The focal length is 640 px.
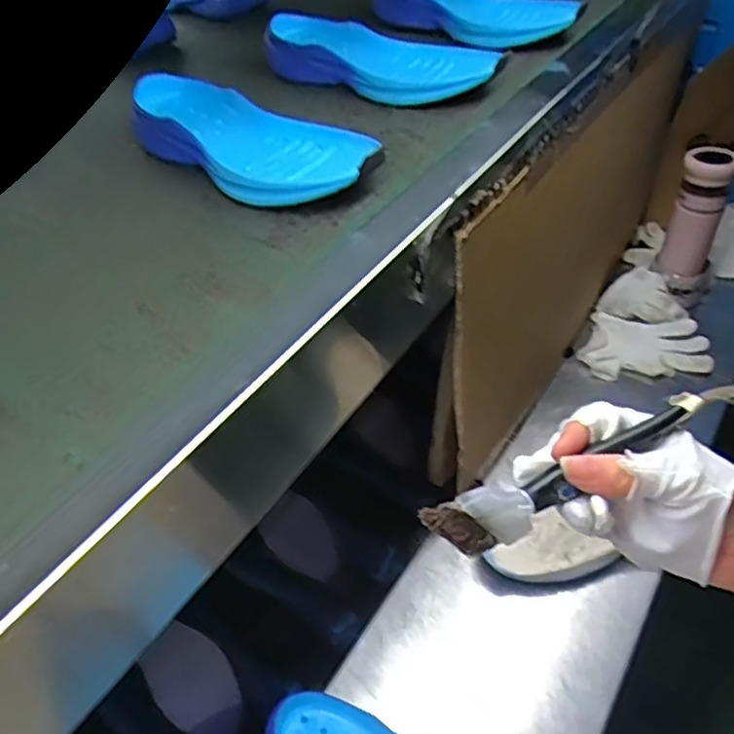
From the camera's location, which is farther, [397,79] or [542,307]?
[542,307]

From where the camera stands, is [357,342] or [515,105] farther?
[357,342]

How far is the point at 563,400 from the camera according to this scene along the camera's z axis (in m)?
0.894

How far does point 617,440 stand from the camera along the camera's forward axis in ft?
1.114

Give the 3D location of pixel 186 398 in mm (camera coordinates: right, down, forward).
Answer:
(-97, 17, 344)

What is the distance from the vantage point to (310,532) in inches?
31.40

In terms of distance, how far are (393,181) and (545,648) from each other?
490mm

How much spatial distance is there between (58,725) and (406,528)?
1.410ft

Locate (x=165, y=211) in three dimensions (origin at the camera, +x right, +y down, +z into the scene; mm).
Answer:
(-159, -122, 504)

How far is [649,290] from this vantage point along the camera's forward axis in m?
0.986

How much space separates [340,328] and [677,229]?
1.854 feet

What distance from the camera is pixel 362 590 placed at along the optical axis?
0.786 meters

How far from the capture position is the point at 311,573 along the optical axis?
2.572ft

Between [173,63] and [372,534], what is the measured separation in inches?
24.50

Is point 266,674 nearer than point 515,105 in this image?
No

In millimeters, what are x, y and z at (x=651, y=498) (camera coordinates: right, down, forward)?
(142, 66, 320)

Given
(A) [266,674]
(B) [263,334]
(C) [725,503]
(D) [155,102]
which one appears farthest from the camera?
(A) [266,674]

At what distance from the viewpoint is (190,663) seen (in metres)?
0.669

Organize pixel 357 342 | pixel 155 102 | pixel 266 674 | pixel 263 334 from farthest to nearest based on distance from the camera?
1. pixel 357 342
2. pixel 266 674
3. pixel 155 102
4. pixel 263 334

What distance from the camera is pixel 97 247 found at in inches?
18.84

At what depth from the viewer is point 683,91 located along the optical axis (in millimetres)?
1008

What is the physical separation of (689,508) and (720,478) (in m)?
0.021

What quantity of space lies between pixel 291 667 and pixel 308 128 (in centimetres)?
55.4
